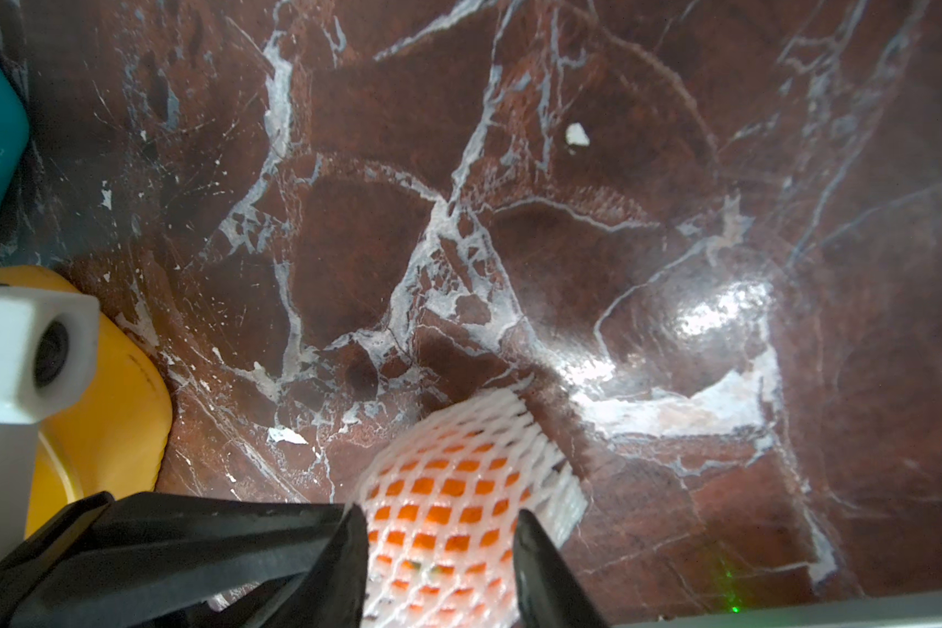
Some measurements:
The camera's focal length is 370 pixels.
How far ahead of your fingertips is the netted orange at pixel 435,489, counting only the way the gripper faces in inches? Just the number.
1.0

